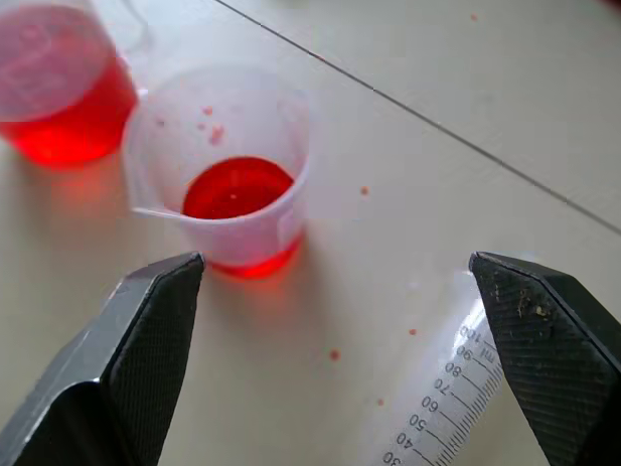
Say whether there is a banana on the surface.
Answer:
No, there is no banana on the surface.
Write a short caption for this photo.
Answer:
Cups of red liquid between gripper fingers
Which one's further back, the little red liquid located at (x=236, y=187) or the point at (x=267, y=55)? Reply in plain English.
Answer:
The point at (x=267, y=55).
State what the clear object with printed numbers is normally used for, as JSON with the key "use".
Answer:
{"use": "measuring the volume of liquids"}
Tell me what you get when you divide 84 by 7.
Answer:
Dividing 84 by 7 gives 12.
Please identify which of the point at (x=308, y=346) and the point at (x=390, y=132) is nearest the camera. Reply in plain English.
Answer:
The point at (x=308, y=346) is closest.
